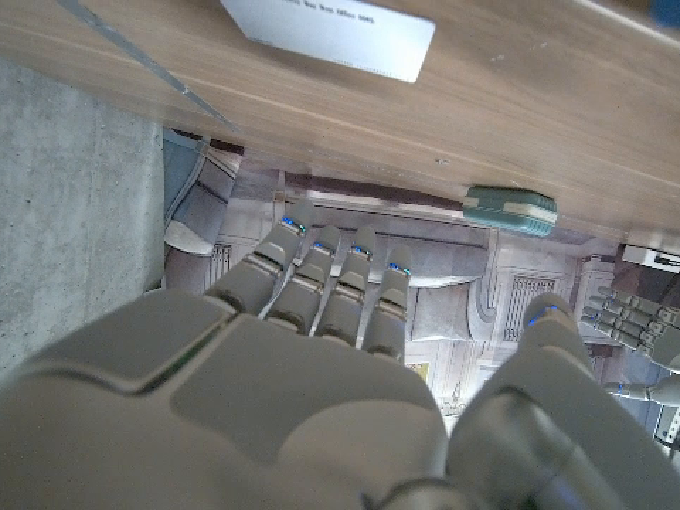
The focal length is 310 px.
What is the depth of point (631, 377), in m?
1.151
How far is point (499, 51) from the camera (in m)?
0.120
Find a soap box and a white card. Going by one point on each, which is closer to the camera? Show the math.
Soap box: at (510, 208), depth: about 42.6 cm
White card: at (332, 29), depth: about 13.2 cm
Comparison: 13.2 < 42.6
Closer to the camera: white card
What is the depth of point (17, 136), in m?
0.369
